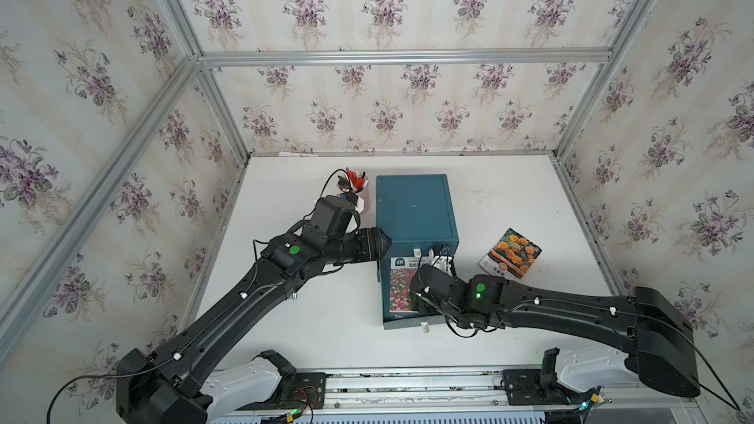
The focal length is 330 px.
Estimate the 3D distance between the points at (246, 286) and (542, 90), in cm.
104.0
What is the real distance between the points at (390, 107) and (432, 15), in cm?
32.1
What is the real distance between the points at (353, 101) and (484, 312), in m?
0.796
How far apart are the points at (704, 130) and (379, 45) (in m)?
0.808
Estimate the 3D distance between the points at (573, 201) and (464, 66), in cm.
58.8
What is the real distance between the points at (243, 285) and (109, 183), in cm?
39.8
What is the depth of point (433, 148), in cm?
125.9
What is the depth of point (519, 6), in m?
0.888
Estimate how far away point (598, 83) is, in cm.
102.7
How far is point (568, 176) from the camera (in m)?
1.231
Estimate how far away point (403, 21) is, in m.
0.917
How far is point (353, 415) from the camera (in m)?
0.731
